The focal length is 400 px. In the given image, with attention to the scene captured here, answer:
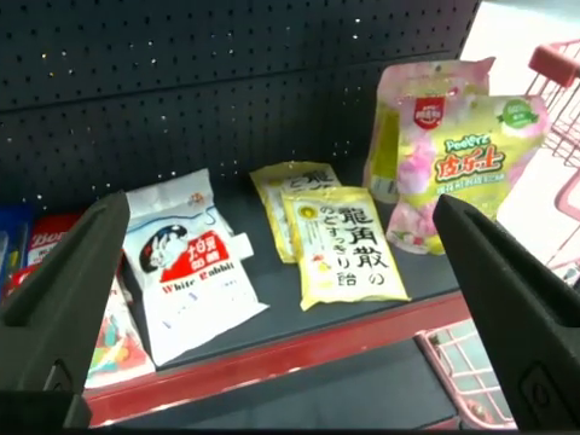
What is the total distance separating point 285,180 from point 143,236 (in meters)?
0.24

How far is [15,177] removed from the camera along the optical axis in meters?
0.51

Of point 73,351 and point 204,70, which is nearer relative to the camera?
point 73,351

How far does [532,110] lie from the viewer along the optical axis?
1.589 feet

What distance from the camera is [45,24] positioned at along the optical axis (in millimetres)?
419

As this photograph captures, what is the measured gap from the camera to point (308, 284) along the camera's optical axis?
48.7 centimetres

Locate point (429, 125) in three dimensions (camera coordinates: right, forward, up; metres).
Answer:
(0.159, 0.476, 0.107)

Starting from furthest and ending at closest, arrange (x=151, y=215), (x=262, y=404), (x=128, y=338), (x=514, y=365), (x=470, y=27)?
(x=262, y=404)
(x=470, y=27)
(x=151, y=215)
(x=128, y=338)
(x=514, y=365)

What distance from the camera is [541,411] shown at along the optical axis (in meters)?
0.09

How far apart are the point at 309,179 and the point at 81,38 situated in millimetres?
362

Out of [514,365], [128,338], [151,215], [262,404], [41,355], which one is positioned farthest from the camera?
[262,404]

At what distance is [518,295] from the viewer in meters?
0.09

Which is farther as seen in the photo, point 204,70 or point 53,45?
point 204,70

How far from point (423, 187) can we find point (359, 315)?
17.3 centimetres

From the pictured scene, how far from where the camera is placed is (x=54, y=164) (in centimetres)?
52.1

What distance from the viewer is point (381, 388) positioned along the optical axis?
2.738ft

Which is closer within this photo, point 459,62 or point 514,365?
point 514,365

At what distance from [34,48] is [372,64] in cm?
45.1

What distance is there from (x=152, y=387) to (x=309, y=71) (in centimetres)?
46.0

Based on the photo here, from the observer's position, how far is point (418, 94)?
52.5 cm

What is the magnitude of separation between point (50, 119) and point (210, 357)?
1.179 feet

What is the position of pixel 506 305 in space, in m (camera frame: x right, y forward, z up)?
(0.051, 0.098, -0.021)

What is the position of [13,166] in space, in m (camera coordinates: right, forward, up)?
(-0.370, 0.499, 0.069)
